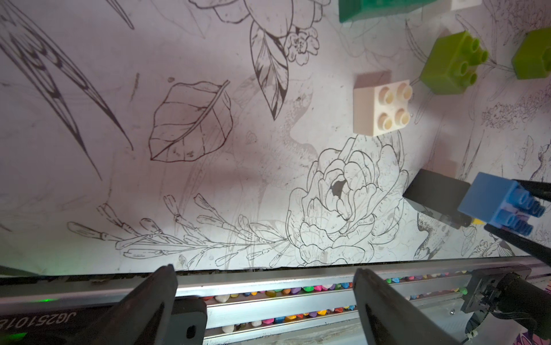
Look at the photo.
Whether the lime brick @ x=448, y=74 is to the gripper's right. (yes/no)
Yes
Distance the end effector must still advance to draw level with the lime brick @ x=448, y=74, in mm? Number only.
99
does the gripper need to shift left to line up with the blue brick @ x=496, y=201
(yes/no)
No
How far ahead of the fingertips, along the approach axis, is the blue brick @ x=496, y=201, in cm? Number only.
5.0
